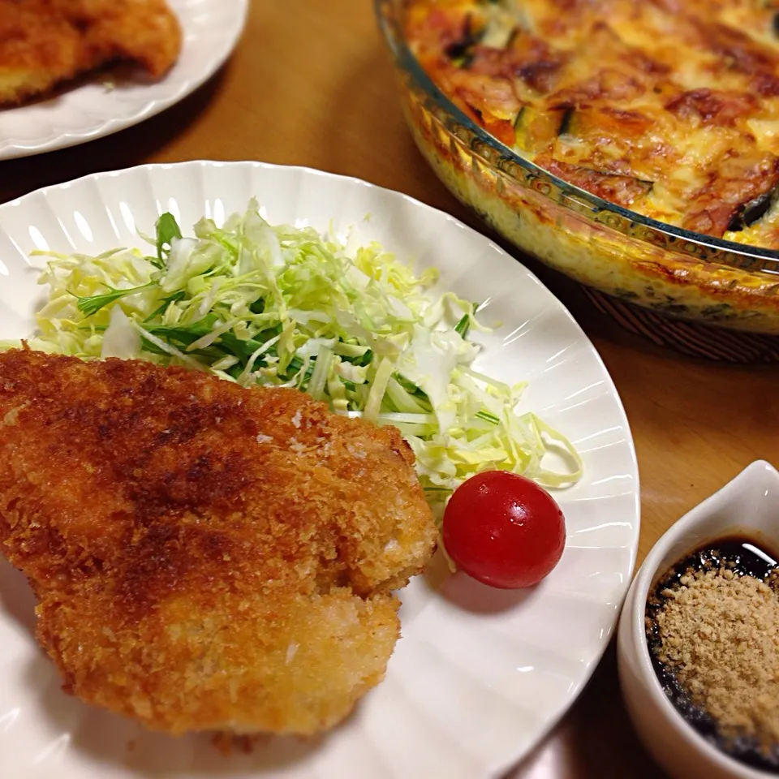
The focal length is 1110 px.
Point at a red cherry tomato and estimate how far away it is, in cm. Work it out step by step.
Location: (504, 529)
Edge pixels: (450, 498), (557, 560)
Apparent size = sqrt((557 - 450)**2 + (560 - 498)**2) = 124 px
True size ~ 2.7 cm
Depth = focal length * true size / apparent size = 1110 * 2.7 / 124 = 24.2 cm
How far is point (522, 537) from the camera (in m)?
0.243
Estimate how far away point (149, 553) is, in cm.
23.1
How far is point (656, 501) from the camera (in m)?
0.279
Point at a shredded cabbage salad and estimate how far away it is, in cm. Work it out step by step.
Location: (306, 334)
Edge pixels: (38, 253), (578, 456)
Apparent size = sqrt((578 - 38)**2 + (456 - 253)**2) = 577 px
True size ~ 14.7 cm
Depth = focal length * true size / apparent size = 1110 * 14.7 / 577 = 28.3 cm
